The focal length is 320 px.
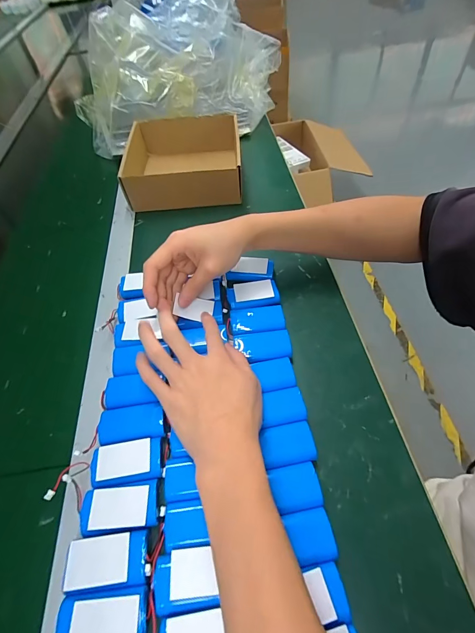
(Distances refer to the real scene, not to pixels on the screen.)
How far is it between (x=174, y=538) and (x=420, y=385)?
40.41 inches

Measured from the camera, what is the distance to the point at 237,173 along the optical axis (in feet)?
1.66

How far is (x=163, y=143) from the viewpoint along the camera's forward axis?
650 millimetres

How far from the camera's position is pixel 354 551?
11.10 inches

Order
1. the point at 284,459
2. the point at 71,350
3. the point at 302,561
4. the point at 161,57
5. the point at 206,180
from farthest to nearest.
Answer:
the point at 161,57, the point at 206,180, the point at 71,350, the point at 284,459, the point at 302,561

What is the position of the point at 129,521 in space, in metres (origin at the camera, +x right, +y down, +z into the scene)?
(-0.092, 0.176, 0.287)

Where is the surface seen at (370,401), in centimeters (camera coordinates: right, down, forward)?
(14.4, 9.1, 35.2)

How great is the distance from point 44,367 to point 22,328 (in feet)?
0.26

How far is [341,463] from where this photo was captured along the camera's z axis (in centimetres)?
31.9

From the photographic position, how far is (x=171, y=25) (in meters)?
0.64

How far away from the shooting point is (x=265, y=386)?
0.36 meters

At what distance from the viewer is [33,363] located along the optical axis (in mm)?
413

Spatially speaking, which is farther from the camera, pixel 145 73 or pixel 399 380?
pixel 399 380

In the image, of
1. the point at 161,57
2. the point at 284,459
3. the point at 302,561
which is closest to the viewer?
the point at 302,561

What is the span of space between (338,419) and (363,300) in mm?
990

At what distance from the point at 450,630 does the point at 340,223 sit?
0.38m

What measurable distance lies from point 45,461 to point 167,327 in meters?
0.19

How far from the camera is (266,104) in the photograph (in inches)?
26.45

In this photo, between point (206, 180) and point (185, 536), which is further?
point (206, 180)

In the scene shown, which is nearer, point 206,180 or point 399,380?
point 206,180

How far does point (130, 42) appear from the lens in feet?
1.99

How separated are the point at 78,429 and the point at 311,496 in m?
0.25

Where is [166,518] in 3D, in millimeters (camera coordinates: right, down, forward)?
(-62, 177, 292)
